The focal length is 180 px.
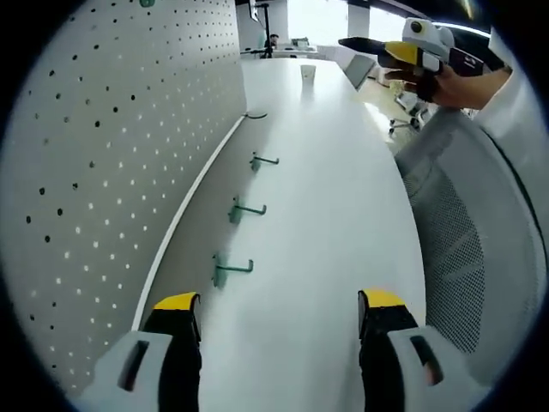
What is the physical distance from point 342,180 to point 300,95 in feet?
1.376

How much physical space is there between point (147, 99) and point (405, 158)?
43.3 centimetres

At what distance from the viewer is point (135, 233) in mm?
159

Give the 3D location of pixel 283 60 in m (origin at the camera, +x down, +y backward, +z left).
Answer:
(-1.325, -1.214, -0.053)

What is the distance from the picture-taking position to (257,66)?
3.305ft

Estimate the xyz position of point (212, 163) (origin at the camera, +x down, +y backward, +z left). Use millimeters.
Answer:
(-84, -311, 119)

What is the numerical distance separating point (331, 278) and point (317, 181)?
0.488ft

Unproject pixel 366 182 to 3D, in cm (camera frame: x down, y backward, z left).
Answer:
(-4.4, -26.9, -14.6)

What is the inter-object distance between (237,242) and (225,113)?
10.58 inches

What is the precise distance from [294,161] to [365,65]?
0.801 metres

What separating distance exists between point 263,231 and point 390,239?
0.557 ft

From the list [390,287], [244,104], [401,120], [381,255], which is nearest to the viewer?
[390,287]

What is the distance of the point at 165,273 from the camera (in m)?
0.189

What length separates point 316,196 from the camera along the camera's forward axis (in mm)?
255

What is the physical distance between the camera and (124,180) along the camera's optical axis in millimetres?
135

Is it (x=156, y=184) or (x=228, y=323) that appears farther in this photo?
(x=156, y=184)

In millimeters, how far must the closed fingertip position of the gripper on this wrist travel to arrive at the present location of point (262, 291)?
68

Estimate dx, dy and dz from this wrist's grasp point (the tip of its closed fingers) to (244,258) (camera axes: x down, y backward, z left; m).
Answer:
(0.007, -0.079, 0.035)

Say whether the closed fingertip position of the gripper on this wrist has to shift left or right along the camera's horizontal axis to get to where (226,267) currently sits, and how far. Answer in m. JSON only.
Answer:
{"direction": "left", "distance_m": 0.054}

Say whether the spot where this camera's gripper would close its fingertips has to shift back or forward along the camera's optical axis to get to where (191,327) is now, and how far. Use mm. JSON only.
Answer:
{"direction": "back", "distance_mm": 59}

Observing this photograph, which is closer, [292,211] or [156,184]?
[156,184]

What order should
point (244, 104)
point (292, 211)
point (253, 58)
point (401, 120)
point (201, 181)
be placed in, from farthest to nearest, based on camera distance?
point (401, 120), point (253, 58), point (244, 104), point (201, 181), point (292, 211)

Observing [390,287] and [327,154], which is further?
[327,154]

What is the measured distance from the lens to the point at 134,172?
5.78 inches

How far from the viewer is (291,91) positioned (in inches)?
21.83

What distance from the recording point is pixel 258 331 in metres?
0.154

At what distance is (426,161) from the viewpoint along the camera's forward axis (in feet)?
0.818
